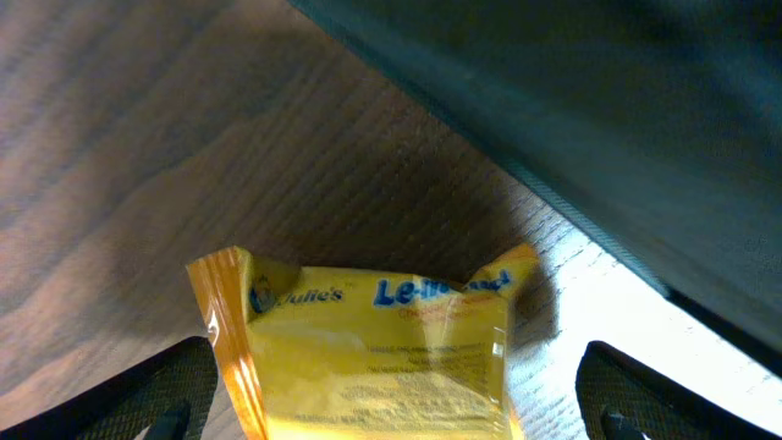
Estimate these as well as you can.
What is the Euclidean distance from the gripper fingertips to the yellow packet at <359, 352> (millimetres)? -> roughly 16 mm
